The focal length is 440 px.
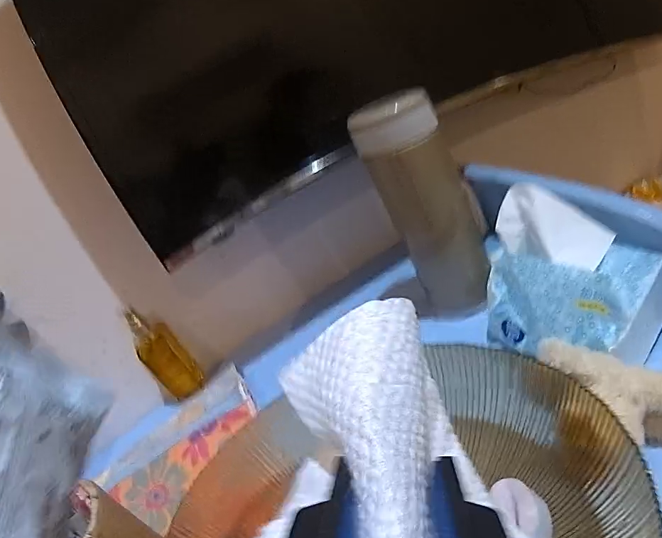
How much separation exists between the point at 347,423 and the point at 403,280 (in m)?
0.401

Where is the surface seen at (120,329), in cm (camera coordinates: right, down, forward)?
(-26.6, 6.3, 50.4)

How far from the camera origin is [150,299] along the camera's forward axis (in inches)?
20.01

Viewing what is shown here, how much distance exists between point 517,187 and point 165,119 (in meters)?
0.316

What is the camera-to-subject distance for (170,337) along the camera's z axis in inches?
20.08

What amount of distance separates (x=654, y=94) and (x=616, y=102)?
14.7 centimetres

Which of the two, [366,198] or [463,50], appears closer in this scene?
[463,50]

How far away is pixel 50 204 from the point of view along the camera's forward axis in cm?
43.5

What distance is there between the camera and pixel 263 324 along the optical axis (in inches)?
22.34

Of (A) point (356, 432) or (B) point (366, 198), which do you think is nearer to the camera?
(A) point (356, 432)

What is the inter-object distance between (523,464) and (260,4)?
441 millimetres

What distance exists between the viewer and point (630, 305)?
9.48 inches

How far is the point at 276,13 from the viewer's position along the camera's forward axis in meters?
0.370

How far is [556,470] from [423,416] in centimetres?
15.4

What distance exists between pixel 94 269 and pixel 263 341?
9.22 inches

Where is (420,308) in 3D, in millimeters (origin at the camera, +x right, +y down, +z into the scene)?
(92, 40, 445)

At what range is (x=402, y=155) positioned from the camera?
13.32 inches

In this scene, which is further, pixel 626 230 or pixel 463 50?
pixel 463 50

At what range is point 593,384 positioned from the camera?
21.9 cm

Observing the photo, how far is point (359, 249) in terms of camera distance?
1.905 feet

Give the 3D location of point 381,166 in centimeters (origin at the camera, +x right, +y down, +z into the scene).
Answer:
(3.9, -8.4, 35.2)

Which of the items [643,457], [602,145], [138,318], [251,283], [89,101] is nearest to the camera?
[643,457]

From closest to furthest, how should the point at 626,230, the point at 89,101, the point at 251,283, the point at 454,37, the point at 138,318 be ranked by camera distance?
the point at 626,230 < the point at 89,101 < the point at 454,37 < the point at 138,318 < the point at 251,283
